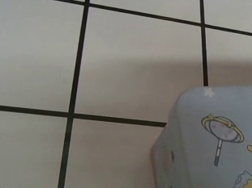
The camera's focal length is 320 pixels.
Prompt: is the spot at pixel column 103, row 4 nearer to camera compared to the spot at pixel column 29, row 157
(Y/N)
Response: N.

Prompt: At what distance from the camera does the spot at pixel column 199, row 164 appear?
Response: 5.6 inches.

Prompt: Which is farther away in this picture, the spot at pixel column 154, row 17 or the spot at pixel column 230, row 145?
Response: The spot at pixel column 154, row 17.

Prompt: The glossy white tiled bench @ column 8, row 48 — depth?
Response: 9.6 inches.

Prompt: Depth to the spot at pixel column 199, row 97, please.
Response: 6.2 inches.

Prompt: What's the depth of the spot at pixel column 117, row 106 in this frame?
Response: 9.2 inches.

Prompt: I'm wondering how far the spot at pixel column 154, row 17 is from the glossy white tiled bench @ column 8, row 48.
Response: 4.6 inches.

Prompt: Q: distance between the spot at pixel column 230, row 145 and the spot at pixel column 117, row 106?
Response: 4.1 inches.

